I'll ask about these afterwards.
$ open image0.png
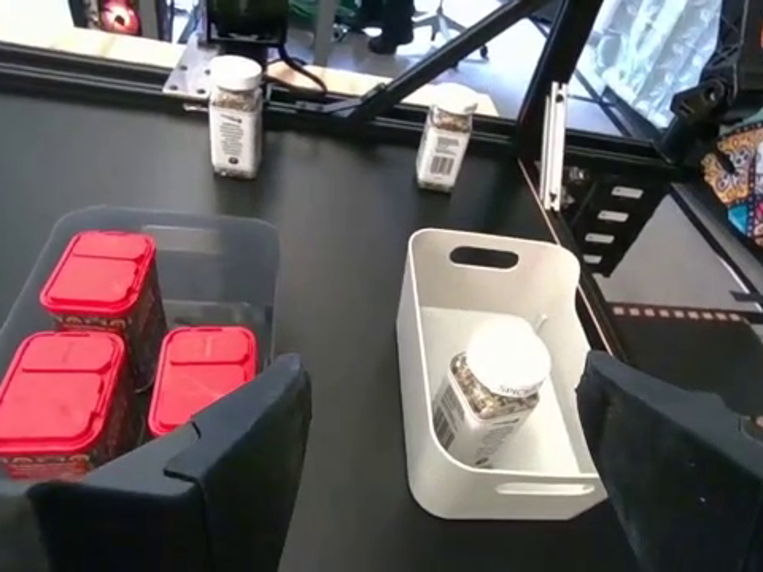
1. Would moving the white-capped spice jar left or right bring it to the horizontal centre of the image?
Right.
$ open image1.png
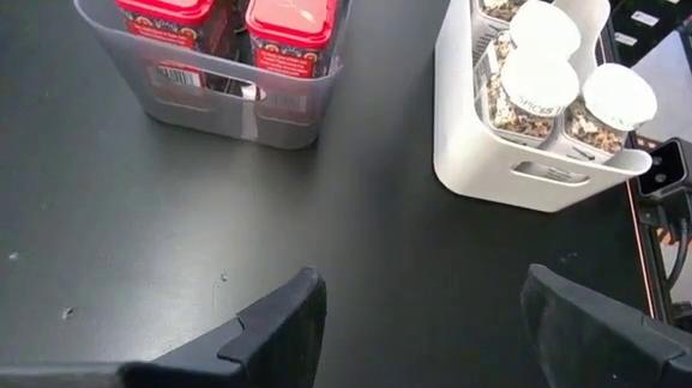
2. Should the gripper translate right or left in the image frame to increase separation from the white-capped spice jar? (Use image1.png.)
Left.
